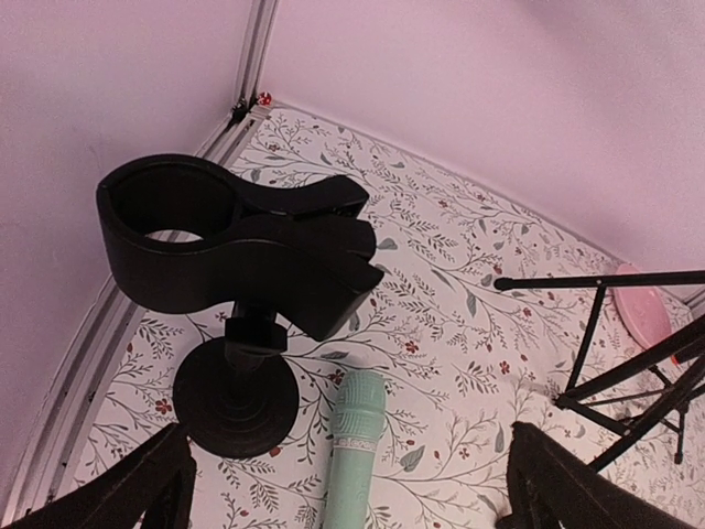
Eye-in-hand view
Input: How deep is the microphone at (358, 421) relative to the fingertips, in the gripper's pointing direction?
Output: approximately 14.0 centimetres
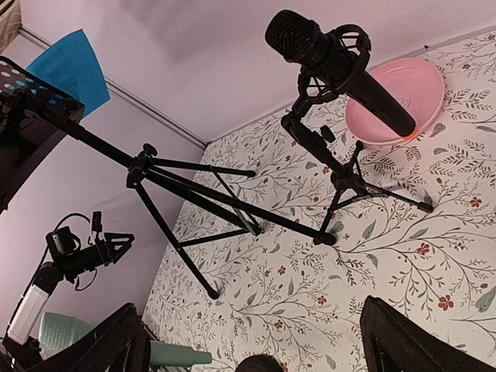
Input: How deep is the microphone at (297, 38) relative to the fingertips, in the gripper's pointing direction?
Output: approximately 18.4 centimetres
